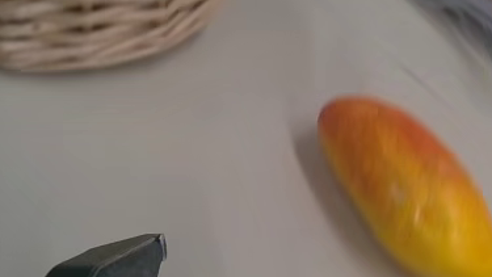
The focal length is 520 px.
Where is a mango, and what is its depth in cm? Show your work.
Pixel: (417, 200)
Edge pixels: (368, 222), (457, 159)
Size in pixels = √((457 - 368)² + (222 - 159)²) = 109 px
True size ≈ 4.8 cm
Distance = focal length · true size / size in pixels = 520 · 4.8 / 109 = 22.9 cm
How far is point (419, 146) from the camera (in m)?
0.23
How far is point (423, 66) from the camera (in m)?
0.38
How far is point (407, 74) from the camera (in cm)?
36.2
